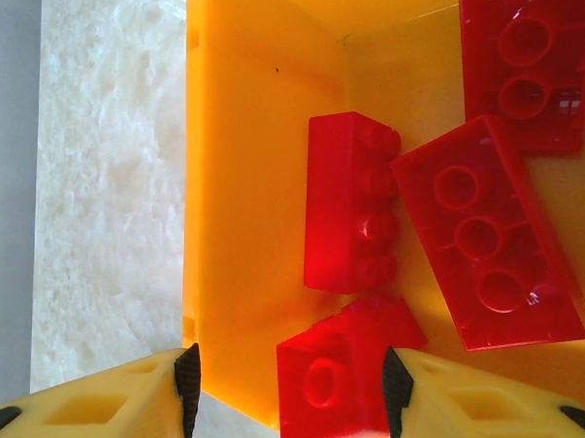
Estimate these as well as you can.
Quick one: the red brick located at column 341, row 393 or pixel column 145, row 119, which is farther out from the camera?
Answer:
Pixel column 145, row 119 is more distant.
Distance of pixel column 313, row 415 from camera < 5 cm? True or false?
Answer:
False.
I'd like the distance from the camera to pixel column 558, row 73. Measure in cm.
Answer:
Somewhere near 10.6 cm.
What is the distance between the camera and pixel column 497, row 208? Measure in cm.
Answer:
About 10.7 cm.
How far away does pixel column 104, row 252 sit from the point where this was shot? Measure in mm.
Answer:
Close to 331 mm.
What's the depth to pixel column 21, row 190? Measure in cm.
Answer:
Pixel column 21, row 190 sits about 48.5 cm away.
